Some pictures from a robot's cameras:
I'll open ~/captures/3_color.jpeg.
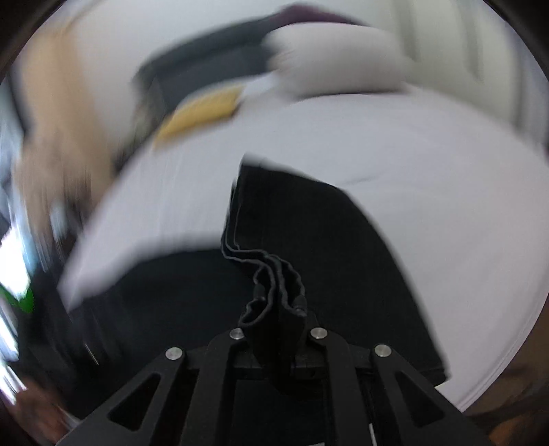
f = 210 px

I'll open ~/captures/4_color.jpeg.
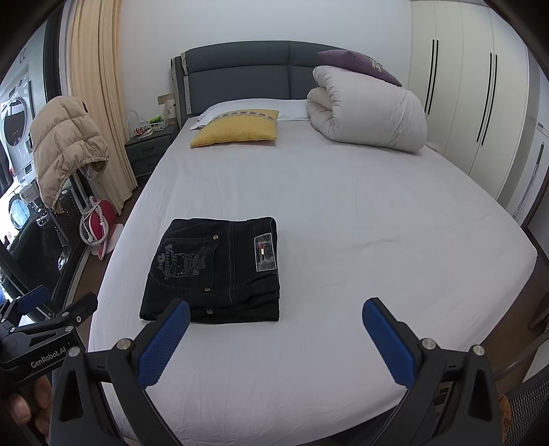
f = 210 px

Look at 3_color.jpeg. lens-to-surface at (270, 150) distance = 50 centimetres.
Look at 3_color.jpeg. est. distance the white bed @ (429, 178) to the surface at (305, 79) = 62 centimetres.
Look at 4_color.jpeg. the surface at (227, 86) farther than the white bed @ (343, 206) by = 86 centimetres.
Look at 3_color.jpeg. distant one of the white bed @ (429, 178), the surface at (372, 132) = The surface at (372, 132).
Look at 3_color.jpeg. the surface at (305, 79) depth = 63 centimetres.
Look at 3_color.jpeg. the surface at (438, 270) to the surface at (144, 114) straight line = 217 centimetres.
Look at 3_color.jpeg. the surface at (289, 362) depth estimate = 7 centimetres.
